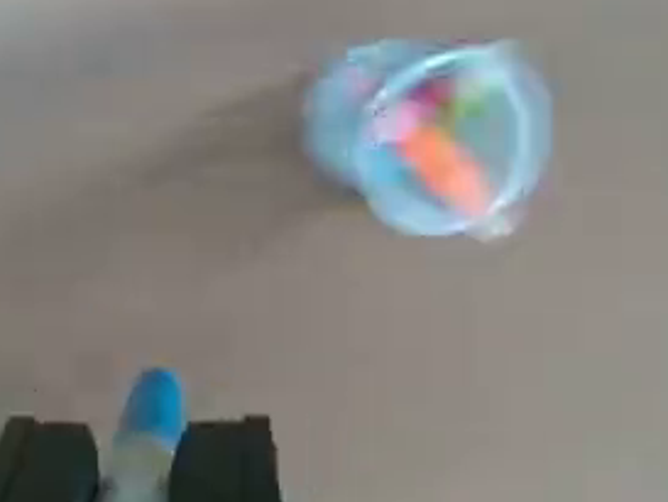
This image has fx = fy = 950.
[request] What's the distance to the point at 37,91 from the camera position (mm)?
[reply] Around 479 millimetres
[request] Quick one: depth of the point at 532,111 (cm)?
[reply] Around 48.3 centimetres
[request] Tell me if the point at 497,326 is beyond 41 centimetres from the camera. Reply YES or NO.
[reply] YES
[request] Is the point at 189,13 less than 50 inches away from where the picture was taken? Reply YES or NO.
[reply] YES
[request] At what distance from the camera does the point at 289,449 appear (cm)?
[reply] Around 59.4 centimetres
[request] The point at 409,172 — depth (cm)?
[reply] Around 47.3 centimetres
